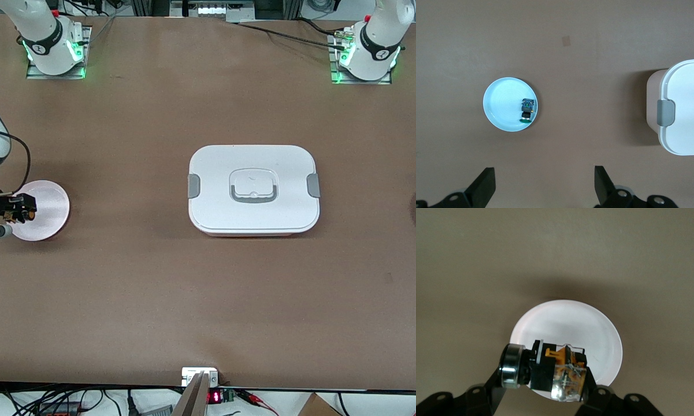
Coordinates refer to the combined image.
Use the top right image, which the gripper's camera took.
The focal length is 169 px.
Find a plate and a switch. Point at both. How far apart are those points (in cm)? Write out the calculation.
Plate: pixel (503, 103), depth ≈ 57.2 cm
Switch: pixel (528, 109), depth ≈ 54.2 cm
Offset across the image ≈ 9.1 cm
Depth offset = 57.2 − 54.2 = 3.0 cm
Straight-line distance = √(offset across the image² + depth offset²) = √(9.1² + 3.0²) = 9.6 cm
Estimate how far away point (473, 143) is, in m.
0.612
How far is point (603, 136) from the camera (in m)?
0.576
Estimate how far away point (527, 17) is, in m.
0.517
